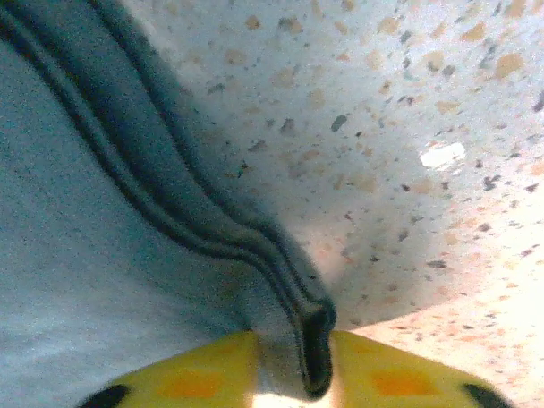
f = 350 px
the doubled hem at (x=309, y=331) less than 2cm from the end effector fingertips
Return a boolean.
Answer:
True
